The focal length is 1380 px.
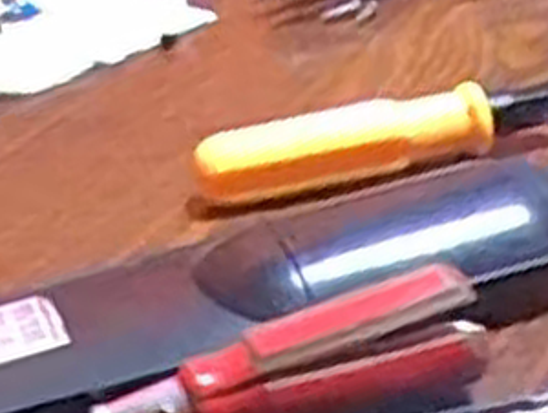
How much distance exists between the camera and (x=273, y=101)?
1.508 ft

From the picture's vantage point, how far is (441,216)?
0.35 meters

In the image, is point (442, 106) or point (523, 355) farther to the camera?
point (442, 106)

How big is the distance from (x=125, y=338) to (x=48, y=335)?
0.02 metres

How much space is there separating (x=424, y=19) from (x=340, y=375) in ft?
0.75

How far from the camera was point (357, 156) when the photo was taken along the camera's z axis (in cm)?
39.1

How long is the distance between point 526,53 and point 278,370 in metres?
0.21

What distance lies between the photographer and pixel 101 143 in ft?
1.44

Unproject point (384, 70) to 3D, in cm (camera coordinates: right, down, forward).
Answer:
(3.6, -4.5, 47.0)

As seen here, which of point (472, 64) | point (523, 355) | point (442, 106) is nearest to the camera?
point (523, 355)

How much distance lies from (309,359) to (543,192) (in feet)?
0.30

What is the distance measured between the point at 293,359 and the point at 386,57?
0.668 ft

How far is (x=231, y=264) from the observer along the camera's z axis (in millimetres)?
338

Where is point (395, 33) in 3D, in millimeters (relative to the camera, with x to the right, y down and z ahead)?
(42, -60, 492)

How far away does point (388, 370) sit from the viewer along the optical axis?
0.30 meters

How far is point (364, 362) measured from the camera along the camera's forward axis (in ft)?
0.97

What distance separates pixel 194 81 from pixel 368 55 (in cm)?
6.0

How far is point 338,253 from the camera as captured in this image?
0.34 metres

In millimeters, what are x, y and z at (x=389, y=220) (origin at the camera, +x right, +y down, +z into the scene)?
(29, 4, 348)

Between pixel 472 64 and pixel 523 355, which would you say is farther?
pixel 472 64

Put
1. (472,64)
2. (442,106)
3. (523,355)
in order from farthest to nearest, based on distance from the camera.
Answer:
1. (472,64)
2. (442,106)
3. (523,355)

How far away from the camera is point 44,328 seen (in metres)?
0.32
